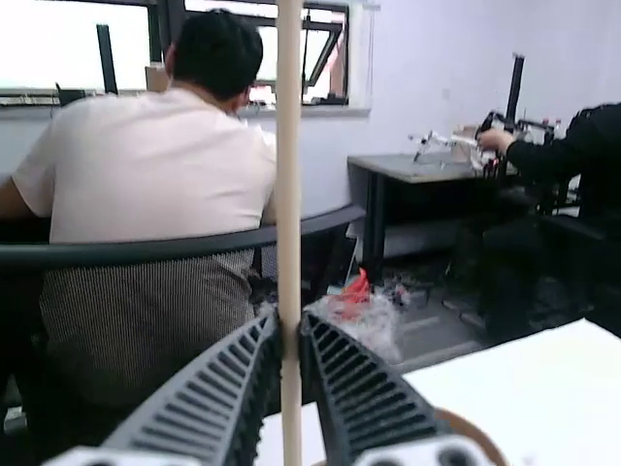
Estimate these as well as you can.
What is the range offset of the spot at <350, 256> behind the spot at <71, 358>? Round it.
87 centimetres
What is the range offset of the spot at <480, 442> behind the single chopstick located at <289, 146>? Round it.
10 centimetres
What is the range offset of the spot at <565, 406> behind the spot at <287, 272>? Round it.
37 centimetres
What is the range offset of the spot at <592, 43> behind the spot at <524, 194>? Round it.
94 centimetres
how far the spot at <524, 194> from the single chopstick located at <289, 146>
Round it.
188 centimetres
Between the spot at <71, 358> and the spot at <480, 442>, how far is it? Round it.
54 centimetres
